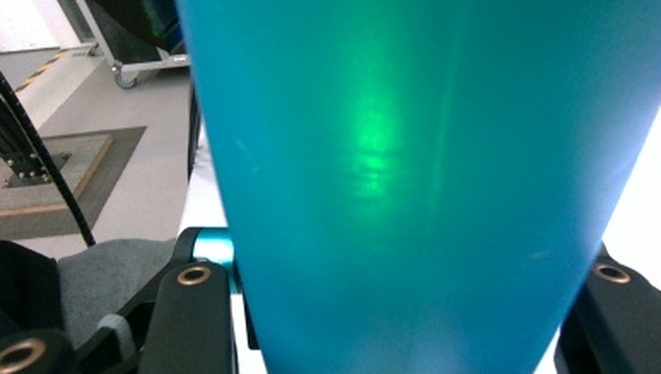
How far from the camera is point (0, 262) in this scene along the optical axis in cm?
27.8

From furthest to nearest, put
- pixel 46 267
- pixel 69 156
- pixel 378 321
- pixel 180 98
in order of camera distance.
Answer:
pixel 180 98 > pixel 69 156 > pixel 46 267 > pixel 378 321

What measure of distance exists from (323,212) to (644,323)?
58mm

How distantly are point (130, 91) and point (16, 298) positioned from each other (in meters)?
1.971

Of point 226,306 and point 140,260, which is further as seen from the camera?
point 140,260

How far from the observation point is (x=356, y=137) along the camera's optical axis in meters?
0.045

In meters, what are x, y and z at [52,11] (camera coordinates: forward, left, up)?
(2.305, 1.709, 1.082)

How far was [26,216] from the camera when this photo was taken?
1.319 meters

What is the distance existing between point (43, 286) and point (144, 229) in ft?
3.246

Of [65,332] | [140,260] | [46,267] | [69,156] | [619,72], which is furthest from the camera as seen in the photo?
[69,156]

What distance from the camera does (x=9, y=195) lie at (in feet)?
4.632

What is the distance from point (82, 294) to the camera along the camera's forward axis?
32.7cm

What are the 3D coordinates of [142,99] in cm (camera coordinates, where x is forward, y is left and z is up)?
(189.0, 94.8, 44.1)

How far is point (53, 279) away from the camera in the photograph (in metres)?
0.324

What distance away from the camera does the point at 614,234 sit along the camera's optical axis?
242 millimetres

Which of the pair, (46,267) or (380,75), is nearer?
(380,75)

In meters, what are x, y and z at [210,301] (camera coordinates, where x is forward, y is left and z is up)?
(0.068, 0.022, -0.021)

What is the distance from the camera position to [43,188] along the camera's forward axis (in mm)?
1422

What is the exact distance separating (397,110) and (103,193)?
5.150 feet

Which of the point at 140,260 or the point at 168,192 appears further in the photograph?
the point at 168,192

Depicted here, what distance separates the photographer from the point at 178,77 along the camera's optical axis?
2044 mm

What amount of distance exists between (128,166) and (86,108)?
65.7cm

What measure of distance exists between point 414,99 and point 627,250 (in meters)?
0.268
